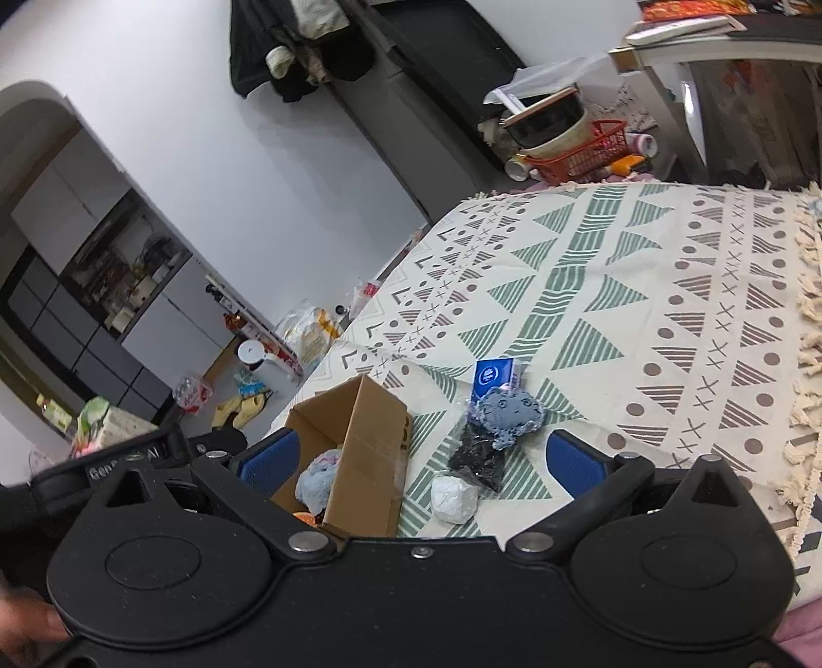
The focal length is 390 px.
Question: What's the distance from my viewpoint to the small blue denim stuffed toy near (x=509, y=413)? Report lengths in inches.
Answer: 13.6 inches

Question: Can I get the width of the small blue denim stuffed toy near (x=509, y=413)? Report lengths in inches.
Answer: 2.2 inches

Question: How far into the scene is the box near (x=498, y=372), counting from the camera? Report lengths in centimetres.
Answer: 38.9 centimetres

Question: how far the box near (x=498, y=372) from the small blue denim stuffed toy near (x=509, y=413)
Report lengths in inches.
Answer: 2.2 inches

